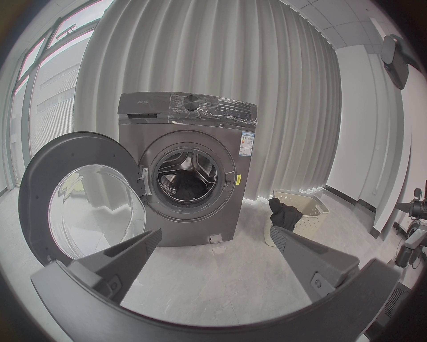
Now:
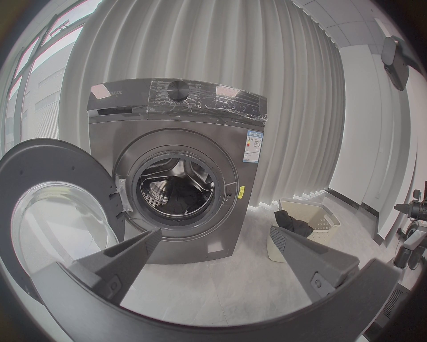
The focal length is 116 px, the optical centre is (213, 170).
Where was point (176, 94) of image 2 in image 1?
[189, 105]
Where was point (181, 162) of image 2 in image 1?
[188, 158]
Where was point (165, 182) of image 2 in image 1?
[174, 176]
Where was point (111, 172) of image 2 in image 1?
[137, 162]
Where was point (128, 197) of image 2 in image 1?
[148, 183]
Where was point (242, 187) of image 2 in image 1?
[239, 175]
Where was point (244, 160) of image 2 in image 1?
[240, 154]
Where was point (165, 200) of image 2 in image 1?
[173, 192]
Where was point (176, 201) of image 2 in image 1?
[185, 190]
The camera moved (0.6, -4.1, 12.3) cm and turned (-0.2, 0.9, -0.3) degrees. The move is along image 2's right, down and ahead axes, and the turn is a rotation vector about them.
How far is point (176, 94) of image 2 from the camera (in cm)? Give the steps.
In image 1: (189, 105)
Lens distortion: too large to triangulate
Depth ~ 26.0 cm
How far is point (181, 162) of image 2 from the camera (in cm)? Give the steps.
In image 1: (188, 158)
Lens distortion: small
With the camera's turn undone = (188, 158) rotated by (0.2, -0.9, 0.3) degrees = (186, 157)
Parallax in x = 186 - 181 = 5 px, too small to triangulate
Depth ~ 62.2 cm
